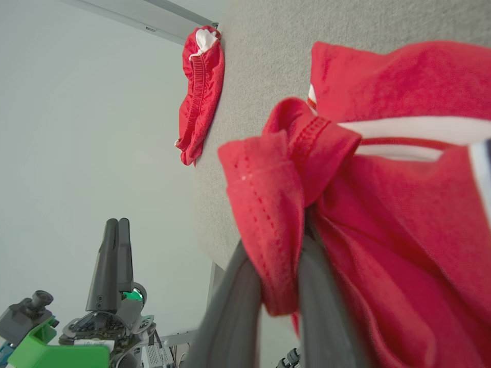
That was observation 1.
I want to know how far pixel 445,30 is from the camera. The z-distance from the camera to pixel 445,30 is 11.6 cm.
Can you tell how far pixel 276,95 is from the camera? From the look of it, pixel 276,95 is 26.0 cm from the camera.
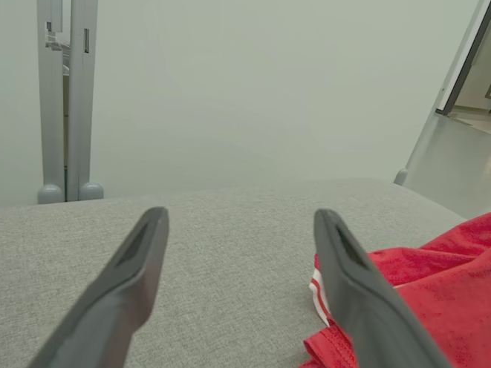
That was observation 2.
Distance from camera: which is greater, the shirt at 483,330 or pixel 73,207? Looking at the shirt at 483,330 and pixel 73,207, the one further back is pixel 73,207.
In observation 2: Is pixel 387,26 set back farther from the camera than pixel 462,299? yep
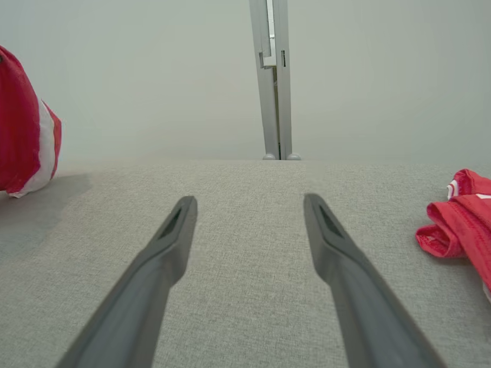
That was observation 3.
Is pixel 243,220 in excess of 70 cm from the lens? nope
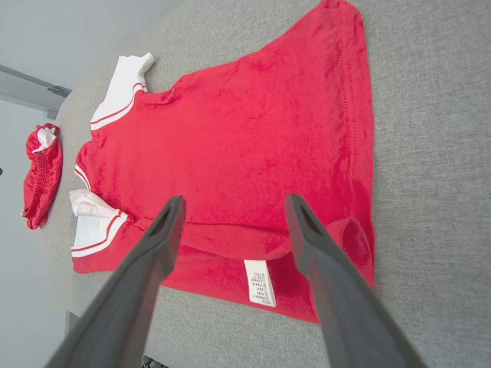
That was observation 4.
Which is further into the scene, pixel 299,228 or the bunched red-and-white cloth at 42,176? Measured from the camera, the farther of pixel 299,228 and the bunched red-and-white cloth at 42,176 is the bunched red-and-white cloth at 42,176.
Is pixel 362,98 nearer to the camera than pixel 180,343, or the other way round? Comparing how far pixel 180,343 and pixel 362,98 are from the camera, the nearer is pixel 362,98.
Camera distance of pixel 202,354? Pixel 202,354 sits 25.9 cm from the camera.
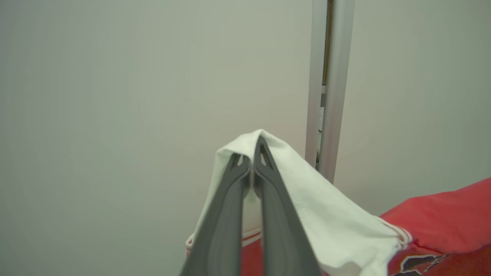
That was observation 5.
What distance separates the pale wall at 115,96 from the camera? The depth of the pale wall at 115,96 is 35.0 cm.
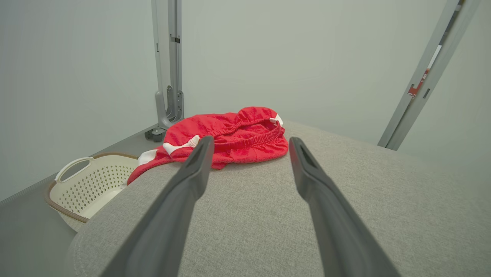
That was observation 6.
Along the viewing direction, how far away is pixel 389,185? The image puts pixel 389,185 at a depth of 32.4 cm.
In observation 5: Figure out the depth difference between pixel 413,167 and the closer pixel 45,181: Compared with pixel 45,181, pixel 413,167 is farther from the lens by 10.9 cm.
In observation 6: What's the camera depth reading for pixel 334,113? The z-distance from the camera to pixel 334,113 is 77.1 cm.
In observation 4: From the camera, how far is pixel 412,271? The image puts pixel 412,271 at a depth of 16.3 cm.
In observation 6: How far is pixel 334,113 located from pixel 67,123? Pixel 67,123 lies at a distance from pixel 334,113 of about 97.3 cm.
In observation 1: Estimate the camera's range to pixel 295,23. The estimated depth of pixel 295,23 from the camera is 24.6 cm.
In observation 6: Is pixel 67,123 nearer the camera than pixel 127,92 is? yep
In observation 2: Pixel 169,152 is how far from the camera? The depth of pixel 169,152 is 72.3 cm.
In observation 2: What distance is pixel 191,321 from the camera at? From the lens, pixel 191,321 is about 24.4 cm away.
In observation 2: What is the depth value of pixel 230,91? The camera depth at pixel 230,91 is 73.9 cm.
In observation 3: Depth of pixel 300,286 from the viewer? From the look of it, pixel 300,286 is 22.5 cm from the camera.
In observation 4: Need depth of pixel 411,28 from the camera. Along the camera's viewing axis, pixel 411,28 is 17.7 cm out.
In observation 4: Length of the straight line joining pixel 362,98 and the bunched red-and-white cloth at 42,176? Taking depth into account, pixel 362,98 and the bunched red-and-white cloth at 42,176 are 61.6 cm apart.
